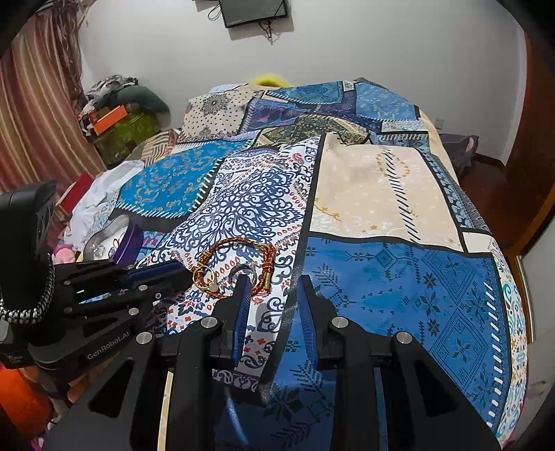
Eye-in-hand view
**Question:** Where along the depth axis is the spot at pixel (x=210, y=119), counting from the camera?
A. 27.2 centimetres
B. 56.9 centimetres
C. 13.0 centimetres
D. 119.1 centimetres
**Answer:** B.

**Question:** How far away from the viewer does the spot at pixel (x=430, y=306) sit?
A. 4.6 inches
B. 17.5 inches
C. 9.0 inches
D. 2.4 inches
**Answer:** A.

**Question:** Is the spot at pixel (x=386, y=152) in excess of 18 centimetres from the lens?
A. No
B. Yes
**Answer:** B.

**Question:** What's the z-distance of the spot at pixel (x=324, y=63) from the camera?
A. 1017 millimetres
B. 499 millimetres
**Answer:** A.

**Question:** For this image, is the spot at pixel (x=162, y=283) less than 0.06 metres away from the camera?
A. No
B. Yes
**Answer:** A.

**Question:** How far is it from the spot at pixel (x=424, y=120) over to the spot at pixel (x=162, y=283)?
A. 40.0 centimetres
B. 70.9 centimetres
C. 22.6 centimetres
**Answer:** B.

